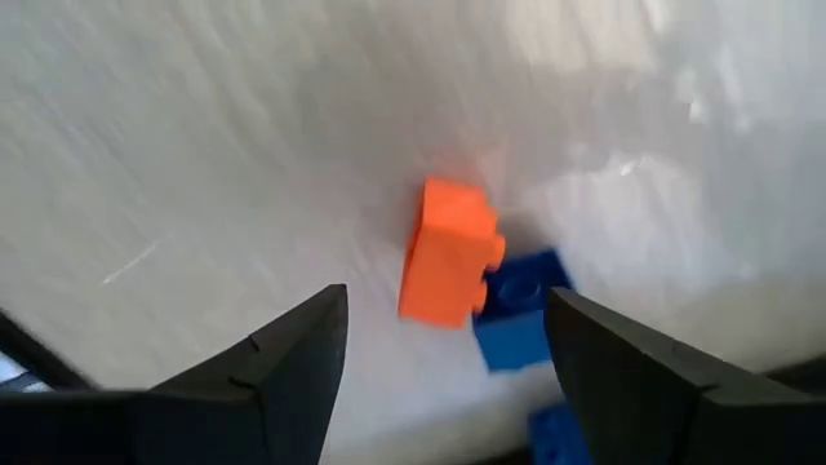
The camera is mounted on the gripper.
gripper to the blue block at (518, 308): go left or go right?
Answer: Right.
What is the full left/right, up/down, forward/back move of the jaws toward the orange block at (449, 252)? [cm] Roughly is fine.
Answer: Left by 0 cm / up by 1 cm / forward by 1 cm.
Give the up/down error between the gripper's forward axis and the blue block at (518, 308), measured in the wrist camera view. [cm] Roughly is fine.
Answer: Down by 1 cm.
